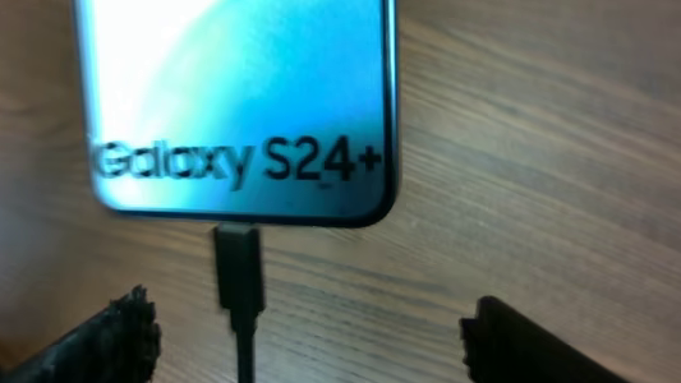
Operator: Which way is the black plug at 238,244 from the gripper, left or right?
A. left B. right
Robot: A.
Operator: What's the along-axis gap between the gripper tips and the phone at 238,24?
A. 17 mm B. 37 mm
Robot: A.
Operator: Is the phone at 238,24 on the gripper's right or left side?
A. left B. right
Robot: A.
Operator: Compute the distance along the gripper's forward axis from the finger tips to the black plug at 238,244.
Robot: 9 mm.
